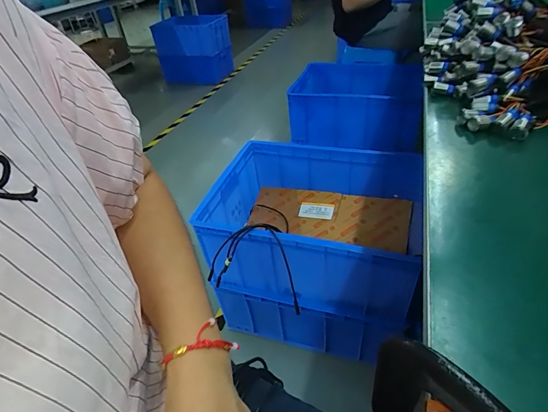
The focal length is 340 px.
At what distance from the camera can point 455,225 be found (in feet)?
2.008

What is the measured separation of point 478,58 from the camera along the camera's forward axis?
52.6 centimetres

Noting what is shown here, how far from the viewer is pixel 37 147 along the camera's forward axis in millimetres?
185

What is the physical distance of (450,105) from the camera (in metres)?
0.551

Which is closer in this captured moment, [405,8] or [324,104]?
[324,104]

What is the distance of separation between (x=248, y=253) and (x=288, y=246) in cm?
11.3

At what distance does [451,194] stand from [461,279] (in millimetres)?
224

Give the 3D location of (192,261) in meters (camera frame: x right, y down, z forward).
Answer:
(-0.080, 0.054, 0.337)

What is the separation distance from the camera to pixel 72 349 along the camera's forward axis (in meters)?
0.175

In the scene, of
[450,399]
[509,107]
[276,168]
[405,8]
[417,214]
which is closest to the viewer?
[450,399]

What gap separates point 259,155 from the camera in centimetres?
109.6

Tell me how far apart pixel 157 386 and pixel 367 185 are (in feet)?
2.734

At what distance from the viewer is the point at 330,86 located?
1.452 m

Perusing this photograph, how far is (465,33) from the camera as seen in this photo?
594 mm

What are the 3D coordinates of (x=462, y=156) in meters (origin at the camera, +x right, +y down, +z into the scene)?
(0.261, -0.069, 0.476)

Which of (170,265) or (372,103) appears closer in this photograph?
(170,265)

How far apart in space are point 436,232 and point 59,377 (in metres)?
0.616

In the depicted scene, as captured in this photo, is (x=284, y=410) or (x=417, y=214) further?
(x=417, y=214)

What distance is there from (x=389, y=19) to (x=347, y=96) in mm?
849

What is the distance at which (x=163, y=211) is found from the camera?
13.61 inches

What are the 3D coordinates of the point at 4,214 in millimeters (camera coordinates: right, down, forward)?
(-127, 4, 161)

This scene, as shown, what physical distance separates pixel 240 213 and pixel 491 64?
0.710 metres

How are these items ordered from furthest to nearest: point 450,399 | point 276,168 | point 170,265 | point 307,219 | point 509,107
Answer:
point 276,168, point 307,219, point 509,107, point 170,265, point 450,399
